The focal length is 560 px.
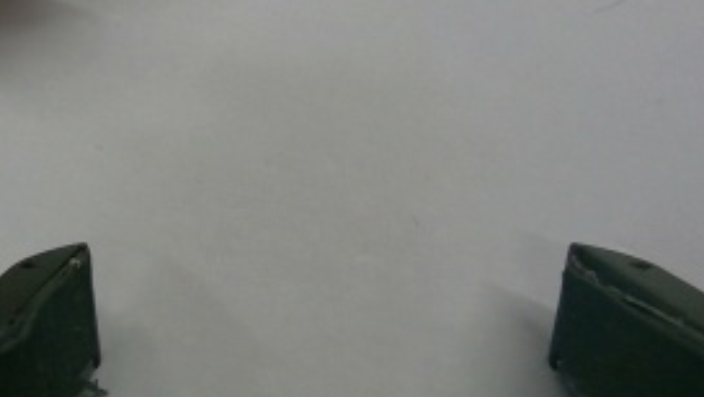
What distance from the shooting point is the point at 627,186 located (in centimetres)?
13.4

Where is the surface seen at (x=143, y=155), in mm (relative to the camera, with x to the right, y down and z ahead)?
(-47, -10, 123)

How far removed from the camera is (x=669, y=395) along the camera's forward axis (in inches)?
2.79

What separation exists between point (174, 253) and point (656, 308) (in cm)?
8.4

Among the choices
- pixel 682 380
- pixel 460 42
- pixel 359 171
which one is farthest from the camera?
pixel 460 42

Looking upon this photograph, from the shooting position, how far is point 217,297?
0.11m

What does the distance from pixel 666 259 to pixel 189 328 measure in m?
0.10

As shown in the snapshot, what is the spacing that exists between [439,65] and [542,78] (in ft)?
0.08

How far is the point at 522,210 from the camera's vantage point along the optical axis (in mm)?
128

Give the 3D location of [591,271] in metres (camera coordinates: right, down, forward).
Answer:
(0.035, 0.011, 0.087)

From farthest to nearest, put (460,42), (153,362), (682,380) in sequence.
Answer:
(460,42) → (153,362) → (682,380)

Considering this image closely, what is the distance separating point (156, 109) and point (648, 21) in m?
0.13

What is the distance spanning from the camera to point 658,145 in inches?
5.54

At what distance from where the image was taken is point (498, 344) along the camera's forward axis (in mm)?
113

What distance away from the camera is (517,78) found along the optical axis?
14.6cm

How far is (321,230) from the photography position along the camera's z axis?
0.12 meters

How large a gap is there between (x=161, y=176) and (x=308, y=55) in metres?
0.05

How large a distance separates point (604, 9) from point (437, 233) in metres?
0.08

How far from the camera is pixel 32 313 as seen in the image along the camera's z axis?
0.06 metres

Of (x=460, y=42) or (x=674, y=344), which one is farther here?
(x=460, y=42)

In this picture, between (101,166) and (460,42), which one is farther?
(460,42)

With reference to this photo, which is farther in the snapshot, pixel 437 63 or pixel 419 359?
pixel 437 63

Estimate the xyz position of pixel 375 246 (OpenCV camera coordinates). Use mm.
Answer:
(5, 10, 120)
